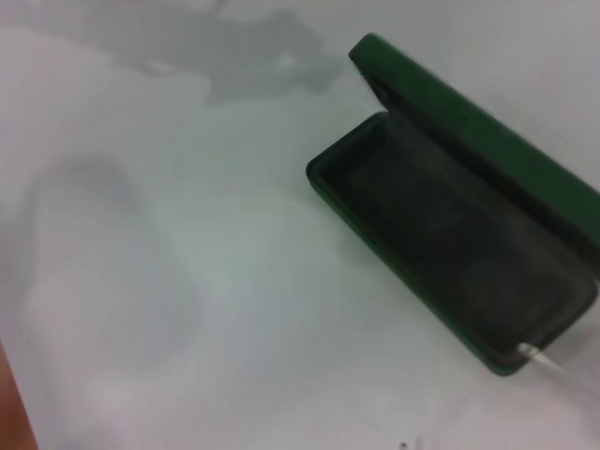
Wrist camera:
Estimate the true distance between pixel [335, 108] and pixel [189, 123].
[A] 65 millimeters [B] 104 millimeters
[B]
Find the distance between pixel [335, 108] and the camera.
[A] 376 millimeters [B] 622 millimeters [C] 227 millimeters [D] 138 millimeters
[A]
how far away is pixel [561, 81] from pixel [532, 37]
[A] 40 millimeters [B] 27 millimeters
[A]
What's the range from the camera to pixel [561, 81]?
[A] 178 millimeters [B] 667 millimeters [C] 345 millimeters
[C]
